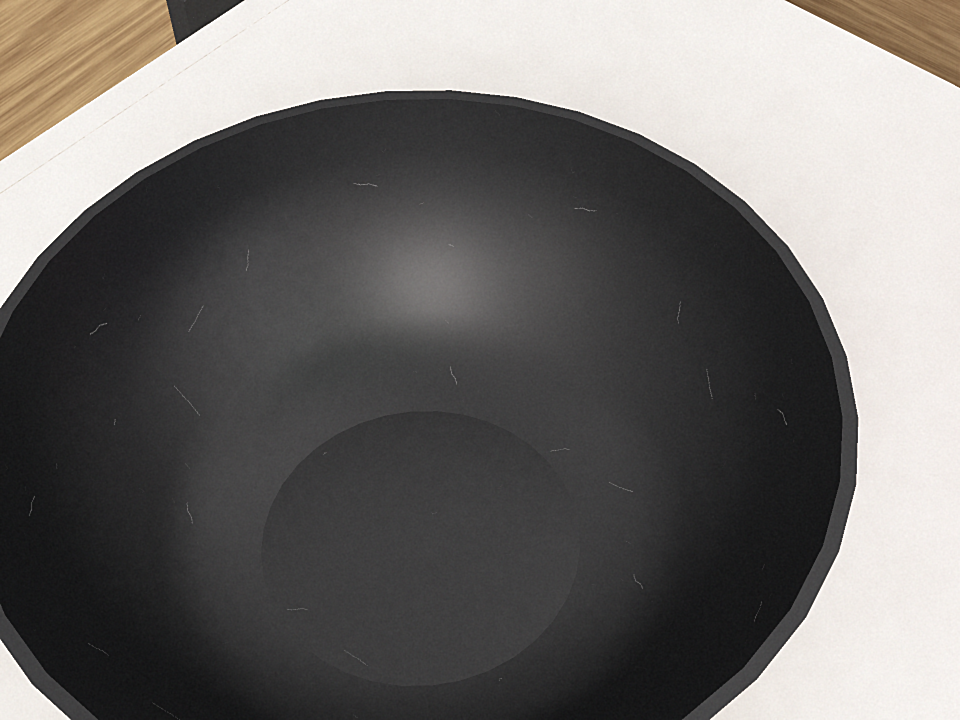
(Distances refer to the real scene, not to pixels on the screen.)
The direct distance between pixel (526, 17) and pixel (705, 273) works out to 152 mm.
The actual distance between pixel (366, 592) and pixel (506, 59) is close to 183 mm.
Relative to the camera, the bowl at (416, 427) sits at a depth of 359 mm.
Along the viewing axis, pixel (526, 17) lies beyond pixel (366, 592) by 126 mm.
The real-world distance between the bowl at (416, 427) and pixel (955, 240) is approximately 153 mm.
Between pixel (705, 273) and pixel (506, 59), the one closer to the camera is pixel (705, 273).
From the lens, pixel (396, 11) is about 460 mm away.
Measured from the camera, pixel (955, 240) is 397 mm away.
